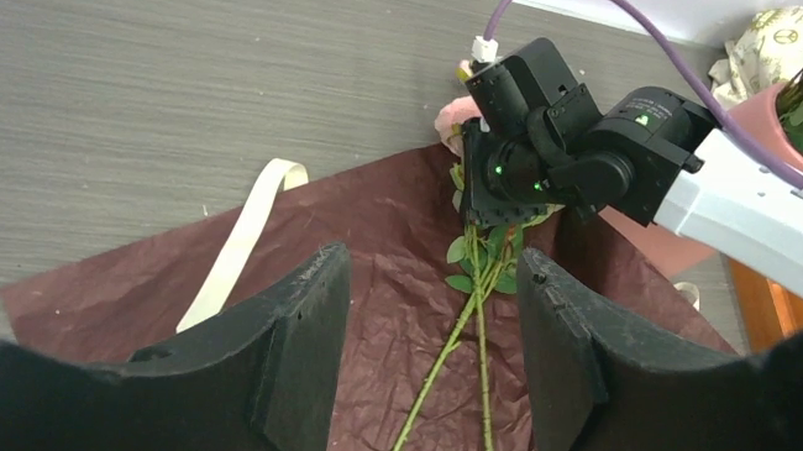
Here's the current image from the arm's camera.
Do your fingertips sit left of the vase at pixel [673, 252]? yes
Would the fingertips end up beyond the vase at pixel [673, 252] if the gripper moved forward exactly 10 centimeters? no
